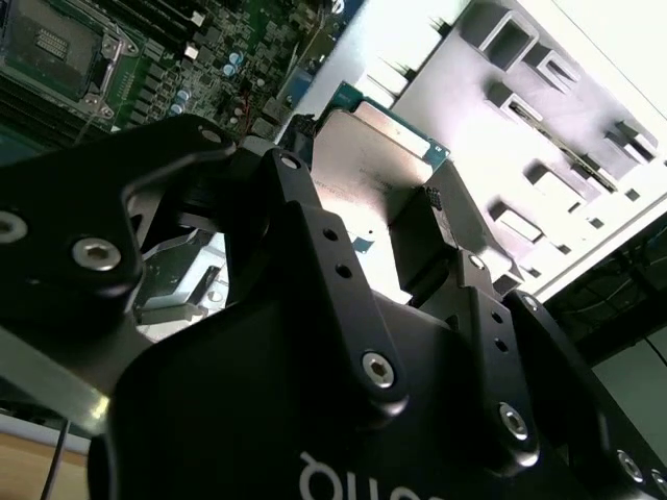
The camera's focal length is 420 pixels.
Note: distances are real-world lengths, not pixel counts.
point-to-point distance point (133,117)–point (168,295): 15.6 cm
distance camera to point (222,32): 29.0 cm
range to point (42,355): 5.8 cm
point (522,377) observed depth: 8.7 cm
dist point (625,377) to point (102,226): 159.4 cm
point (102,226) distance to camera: 6.8 cm
